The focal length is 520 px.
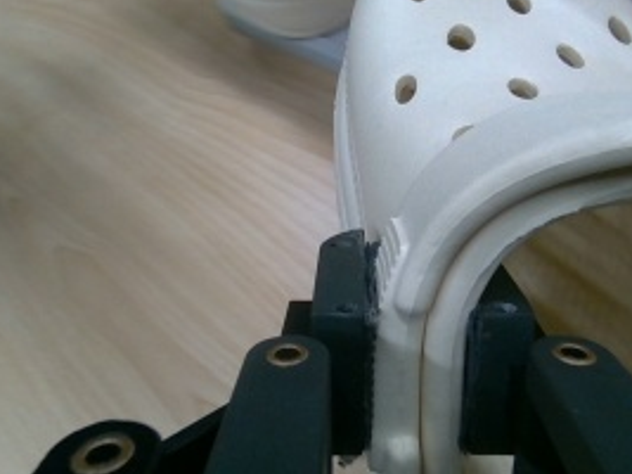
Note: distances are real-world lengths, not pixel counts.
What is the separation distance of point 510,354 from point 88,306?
0.238 metres

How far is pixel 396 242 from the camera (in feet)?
0.260

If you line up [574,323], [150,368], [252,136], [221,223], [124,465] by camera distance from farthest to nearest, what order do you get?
1. [252,136]
2. [221,223]
3. [150,368]
4. [574,323]
5. [124,465]

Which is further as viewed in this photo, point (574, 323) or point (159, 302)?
point (159, 302)

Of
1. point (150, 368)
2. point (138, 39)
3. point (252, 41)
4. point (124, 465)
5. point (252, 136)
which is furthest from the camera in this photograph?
point (138, 39)

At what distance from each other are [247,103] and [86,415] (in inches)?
7.00

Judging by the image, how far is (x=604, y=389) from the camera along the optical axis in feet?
0.197

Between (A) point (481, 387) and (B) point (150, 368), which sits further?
(B) point (150, 368)

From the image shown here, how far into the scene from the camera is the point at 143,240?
0.895ft

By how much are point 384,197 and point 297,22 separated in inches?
8.24

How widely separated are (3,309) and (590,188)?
0.976ft

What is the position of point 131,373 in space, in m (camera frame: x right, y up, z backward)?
(-0.083, -0.062, -0.240)

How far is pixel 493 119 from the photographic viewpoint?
8.1cm

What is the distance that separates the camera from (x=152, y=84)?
1.079 feet

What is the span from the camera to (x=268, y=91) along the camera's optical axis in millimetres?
294

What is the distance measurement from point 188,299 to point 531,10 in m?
0.194

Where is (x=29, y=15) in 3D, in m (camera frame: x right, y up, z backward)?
(-0.217, 0.168, -0.412)

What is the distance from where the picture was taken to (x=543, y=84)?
0.088 meters

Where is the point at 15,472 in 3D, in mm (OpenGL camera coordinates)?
(-132, -105, -237)

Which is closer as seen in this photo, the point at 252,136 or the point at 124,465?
the point at 124,465

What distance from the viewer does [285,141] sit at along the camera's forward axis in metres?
0.273

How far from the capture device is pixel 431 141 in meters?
0.088

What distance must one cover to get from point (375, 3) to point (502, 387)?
97mm
